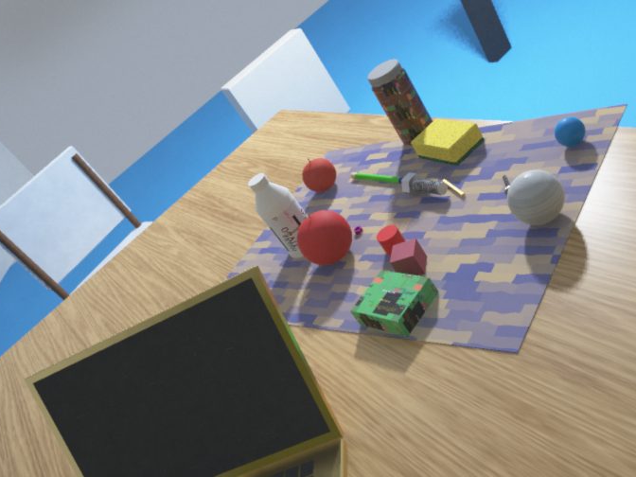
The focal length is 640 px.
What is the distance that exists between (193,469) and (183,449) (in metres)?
0.027

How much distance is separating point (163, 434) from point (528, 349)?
417 millimetres

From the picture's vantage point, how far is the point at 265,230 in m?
1.173

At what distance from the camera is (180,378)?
718mm

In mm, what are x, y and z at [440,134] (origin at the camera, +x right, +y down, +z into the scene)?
(194, -164, 1005)

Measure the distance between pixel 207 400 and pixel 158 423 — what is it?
0.231 feet

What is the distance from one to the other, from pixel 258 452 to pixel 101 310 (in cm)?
71.3

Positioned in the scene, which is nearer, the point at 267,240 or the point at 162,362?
the point at 162,362

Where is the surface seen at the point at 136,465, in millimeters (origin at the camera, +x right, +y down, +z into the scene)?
(-211, 264, 755)

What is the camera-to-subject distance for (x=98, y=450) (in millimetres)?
766

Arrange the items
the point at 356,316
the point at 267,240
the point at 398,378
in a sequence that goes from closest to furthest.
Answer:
1. the point at 398,378
2. the point at 356,316
3. the point at 267,240

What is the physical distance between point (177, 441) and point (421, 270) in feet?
1.179

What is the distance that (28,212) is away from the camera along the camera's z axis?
2.289m

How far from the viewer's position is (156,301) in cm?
120.5

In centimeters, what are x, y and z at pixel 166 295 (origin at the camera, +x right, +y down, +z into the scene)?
(-28.1, 10.6, 120.1)

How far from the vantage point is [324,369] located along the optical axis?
0.795 m

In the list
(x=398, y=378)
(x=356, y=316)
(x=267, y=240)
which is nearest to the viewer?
(x=398, y=378)

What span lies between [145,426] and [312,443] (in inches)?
7.84

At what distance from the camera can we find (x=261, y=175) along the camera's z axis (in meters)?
0.984

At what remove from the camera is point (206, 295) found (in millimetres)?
691

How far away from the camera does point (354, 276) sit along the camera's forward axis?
906 millimetres

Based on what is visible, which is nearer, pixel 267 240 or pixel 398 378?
pixel 398 378
